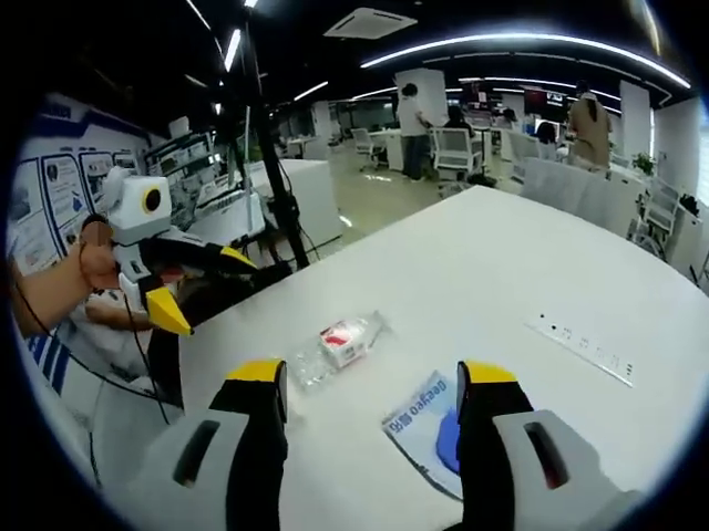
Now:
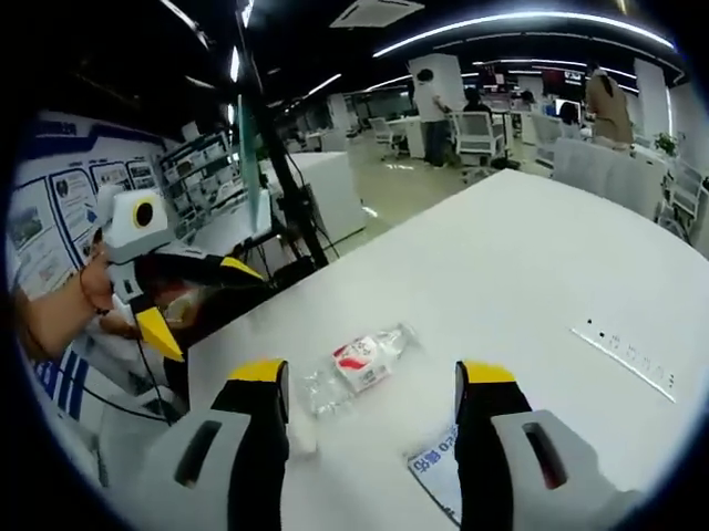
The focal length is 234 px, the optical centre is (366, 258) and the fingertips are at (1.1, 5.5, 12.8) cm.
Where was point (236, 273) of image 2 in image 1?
[234, 263]
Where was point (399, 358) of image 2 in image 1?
[374, 340]
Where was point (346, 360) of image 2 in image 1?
[330, 337]
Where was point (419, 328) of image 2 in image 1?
[392, 315]
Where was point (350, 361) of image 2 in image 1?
[334, 338]
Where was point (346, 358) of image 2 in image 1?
[330, 336]
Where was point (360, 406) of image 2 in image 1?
[342, 379]
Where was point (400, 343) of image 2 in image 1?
[375, 327]
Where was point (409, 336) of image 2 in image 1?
[383, 322]
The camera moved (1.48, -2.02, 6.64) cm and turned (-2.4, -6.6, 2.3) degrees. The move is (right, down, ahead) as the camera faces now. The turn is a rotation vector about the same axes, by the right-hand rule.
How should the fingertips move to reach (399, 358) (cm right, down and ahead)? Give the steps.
Same point in image 1: (374, 340)
Lens distortion: too large to triangulate
Estimated depth: about 29.4 cm
Right of the camera: about 4.4 cm
Down from the camera: about 13.7 cm
From the fingertips = (right, down, depth) - fingertips = (4.4, 13.7, 29.4) - (1.1, 5.5, 12.8) = (3.3, 8.2, 16.6) cm
Between the fingers? no
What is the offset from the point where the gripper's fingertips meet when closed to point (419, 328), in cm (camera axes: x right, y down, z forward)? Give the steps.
Same point in image 1: (392, 315)
Lens distortion: small
With the camera's turn undone = (392, 315) rotated by (2.4, 6.6, -2.3) degrees = (422, 304)
Disparity in y = 304 - 328 = -24 px
Pixels from centre = 304 - 258 = 46 px
Depth = (focal length * move down - pixels from centre * move ahead) / disparity = (234 * (-2.02) - 46 * 6.64) / (-24) = (-472.68 - 305.44) / (-24) = -778.12 / (-24) = 32.4 cm
Right of the camera: about 7.7 cm
Down from the camera: about 10.2 cm
From the fingertips = (right, down, depth) - fingertips = (7.7, 10.2, 32.4) - (1.1, 5.5, 12.8) = (6.6, 4.7, 19.6) cm
Between the fingers? no
